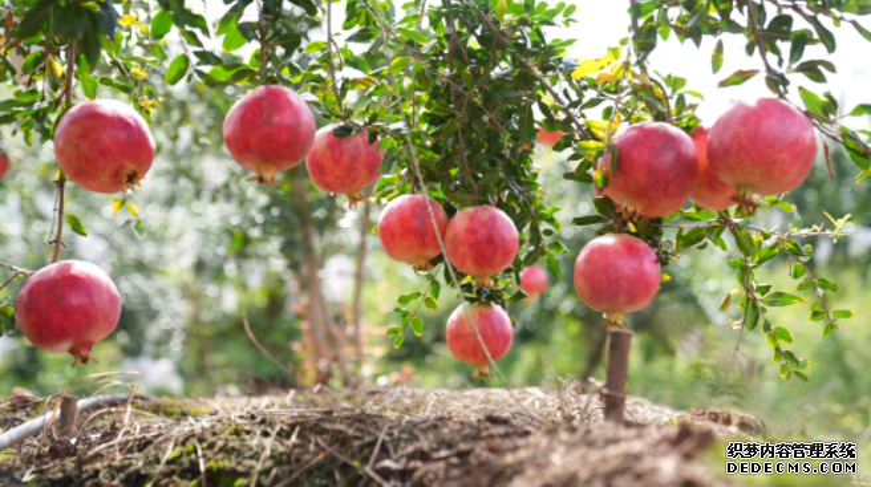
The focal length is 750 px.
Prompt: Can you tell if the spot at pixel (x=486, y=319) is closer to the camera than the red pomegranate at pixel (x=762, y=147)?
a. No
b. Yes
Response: a. No

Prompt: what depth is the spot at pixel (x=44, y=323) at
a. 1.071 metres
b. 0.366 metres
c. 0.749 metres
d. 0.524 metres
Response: c. 0.749 metres

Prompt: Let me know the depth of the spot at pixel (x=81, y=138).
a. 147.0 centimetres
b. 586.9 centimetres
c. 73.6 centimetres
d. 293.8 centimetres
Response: c. 73.6 centimetres

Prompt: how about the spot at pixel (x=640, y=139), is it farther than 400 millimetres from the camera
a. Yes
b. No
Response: a. Yes

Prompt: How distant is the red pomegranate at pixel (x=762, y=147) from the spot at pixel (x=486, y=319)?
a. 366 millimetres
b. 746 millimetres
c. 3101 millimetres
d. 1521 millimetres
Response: a. 366 millimetres

